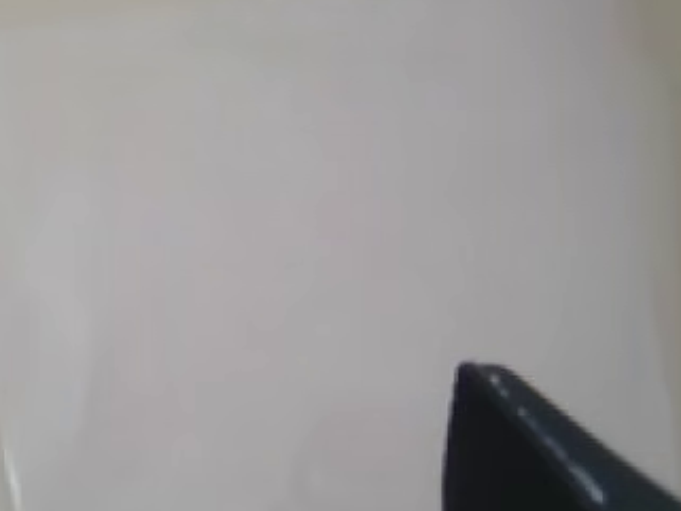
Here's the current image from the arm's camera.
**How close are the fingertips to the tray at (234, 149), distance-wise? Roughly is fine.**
approx. 18 cm

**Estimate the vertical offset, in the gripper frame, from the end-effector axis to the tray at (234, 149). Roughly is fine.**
down: 3 cm

